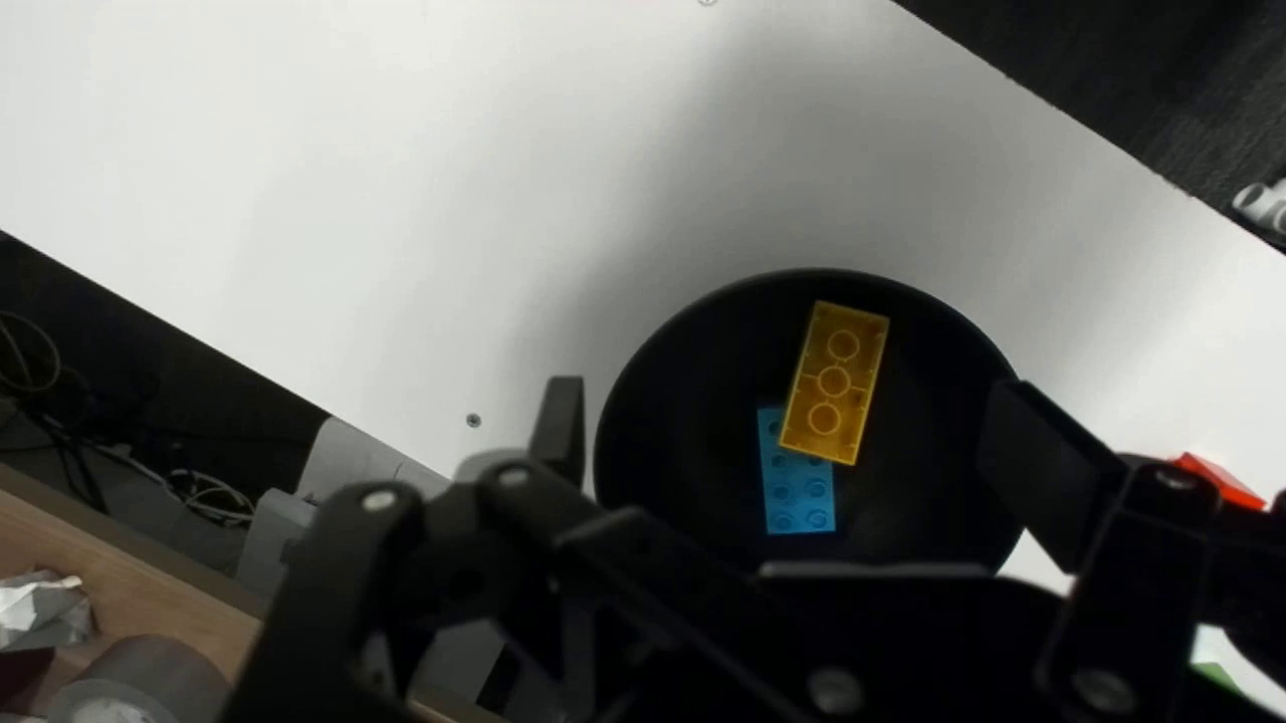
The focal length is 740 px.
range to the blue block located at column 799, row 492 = 13 in.
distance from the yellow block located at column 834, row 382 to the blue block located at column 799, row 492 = 3 in.
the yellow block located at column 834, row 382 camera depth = 12 in.
